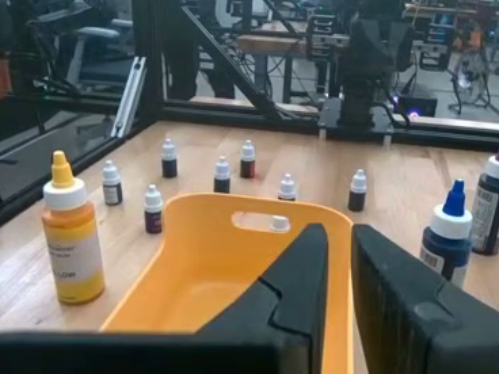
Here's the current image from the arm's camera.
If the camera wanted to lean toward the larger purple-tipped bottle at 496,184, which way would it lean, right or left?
right

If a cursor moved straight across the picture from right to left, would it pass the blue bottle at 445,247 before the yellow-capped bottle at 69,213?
yes

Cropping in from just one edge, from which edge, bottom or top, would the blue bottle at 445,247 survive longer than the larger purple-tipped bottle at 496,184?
top

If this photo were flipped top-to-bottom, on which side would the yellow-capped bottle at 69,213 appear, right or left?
left

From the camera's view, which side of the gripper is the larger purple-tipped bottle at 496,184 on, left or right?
right

